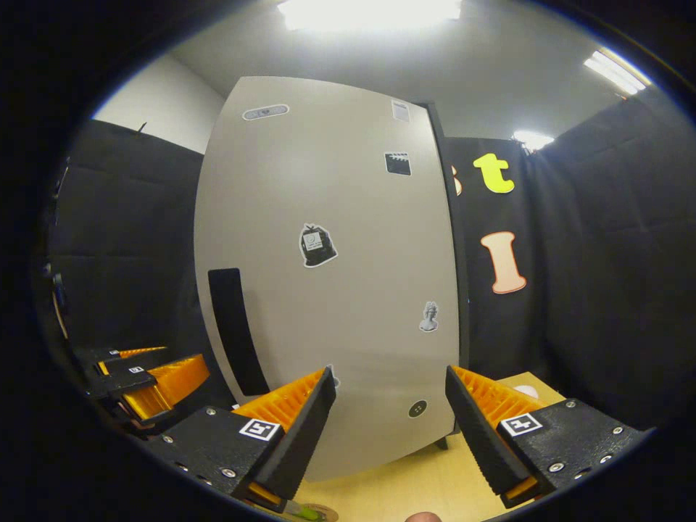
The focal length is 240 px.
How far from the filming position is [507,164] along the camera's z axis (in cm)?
92.2

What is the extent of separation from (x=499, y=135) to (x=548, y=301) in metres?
1.09

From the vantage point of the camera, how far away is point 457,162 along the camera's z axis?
0.97 metres

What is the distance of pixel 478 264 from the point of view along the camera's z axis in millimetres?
851

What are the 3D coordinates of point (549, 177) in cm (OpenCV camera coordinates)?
(96.6, -49.1, 74.2)

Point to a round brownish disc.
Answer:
(319, 515)

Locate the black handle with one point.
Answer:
[236,330]

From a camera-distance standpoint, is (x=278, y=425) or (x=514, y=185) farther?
(x=514, y=185)

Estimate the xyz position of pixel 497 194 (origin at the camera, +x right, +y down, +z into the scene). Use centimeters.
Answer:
(70.7, -37.7, 90.2)

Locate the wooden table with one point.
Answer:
(428, 478)

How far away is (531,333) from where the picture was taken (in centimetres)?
73.1

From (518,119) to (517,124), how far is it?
6.8 centimetres

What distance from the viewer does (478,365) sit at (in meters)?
0.75

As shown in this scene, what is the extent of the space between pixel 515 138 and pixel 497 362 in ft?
4.63

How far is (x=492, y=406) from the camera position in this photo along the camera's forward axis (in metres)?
0.07

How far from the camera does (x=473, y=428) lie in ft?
0.22

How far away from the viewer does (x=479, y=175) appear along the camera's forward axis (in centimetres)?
93.8

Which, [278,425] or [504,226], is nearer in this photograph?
[278,425]

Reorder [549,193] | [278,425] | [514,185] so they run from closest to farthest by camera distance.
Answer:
[278,425] → [549,193] → [514,185]

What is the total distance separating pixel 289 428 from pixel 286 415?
0.53 inches
